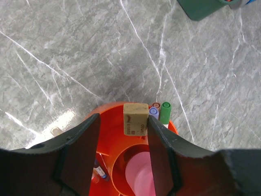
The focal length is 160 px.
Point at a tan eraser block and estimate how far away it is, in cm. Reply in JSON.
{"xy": [135, 119], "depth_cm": 14.0}
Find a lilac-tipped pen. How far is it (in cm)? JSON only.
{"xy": [153, 111], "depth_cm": 18.3}
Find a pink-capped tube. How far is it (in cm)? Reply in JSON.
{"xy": [138, 175], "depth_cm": 14.6}
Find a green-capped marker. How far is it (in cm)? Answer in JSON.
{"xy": [165, 111], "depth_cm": 19.2}
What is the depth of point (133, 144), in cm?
17.6
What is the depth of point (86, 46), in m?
0.281
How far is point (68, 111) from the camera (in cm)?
27.2
